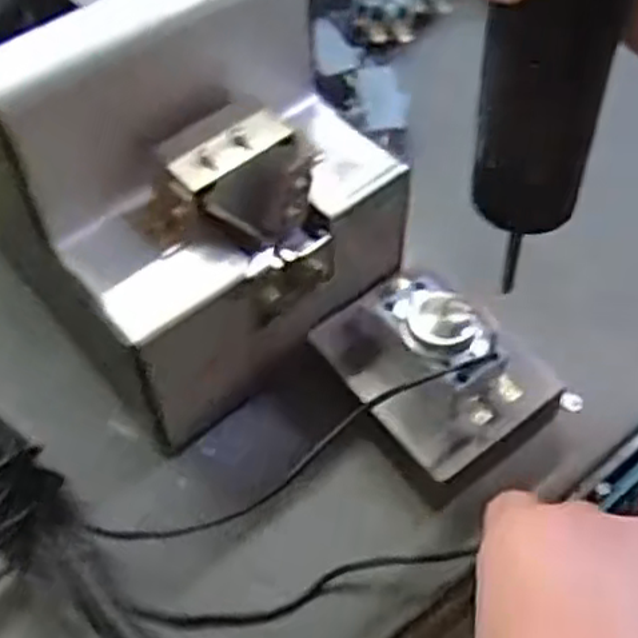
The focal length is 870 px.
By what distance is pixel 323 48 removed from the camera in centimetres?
43.7

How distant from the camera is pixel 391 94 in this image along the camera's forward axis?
0.43 m

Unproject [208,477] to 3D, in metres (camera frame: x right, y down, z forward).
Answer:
(-0.043, 0.061, 0.341)

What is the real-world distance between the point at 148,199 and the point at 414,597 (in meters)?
0.17

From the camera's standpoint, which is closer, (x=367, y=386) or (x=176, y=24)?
(x=176, y=24)

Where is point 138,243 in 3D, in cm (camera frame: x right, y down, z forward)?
(-6.4, -2.7, 30.4)

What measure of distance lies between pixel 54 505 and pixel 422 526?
0.14 m

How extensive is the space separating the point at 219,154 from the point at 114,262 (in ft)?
0.17

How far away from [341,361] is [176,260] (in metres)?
0.08

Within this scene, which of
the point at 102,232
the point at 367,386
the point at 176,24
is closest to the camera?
the point at 176,24

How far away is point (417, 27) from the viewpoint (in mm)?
481

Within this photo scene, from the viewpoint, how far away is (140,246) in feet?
1.00

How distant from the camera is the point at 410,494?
0.33 meters

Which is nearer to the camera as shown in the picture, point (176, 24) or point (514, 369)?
point (176, 24)

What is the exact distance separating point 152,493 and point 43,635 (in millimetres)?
64

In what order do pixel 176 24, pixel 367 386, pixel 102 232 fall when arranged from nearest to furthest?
pixel 176 24 < pixel 102 232 < pixel 367 386

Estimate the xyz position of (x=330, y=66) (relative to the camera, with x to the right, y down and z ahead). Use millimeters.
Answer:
(6, -129, 435)

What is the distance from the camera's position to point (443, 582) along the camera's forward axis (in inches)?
12.45

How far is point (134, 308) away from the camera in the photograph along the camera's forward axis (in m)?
0.28

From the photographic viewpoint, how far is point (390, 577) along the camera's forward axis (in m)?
0.32

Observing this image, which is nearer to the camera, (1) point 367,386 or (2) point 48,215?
(2) point 48,215

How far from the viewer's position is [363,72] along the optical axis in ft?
1.44

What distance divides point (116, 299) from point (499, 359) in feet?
0.45
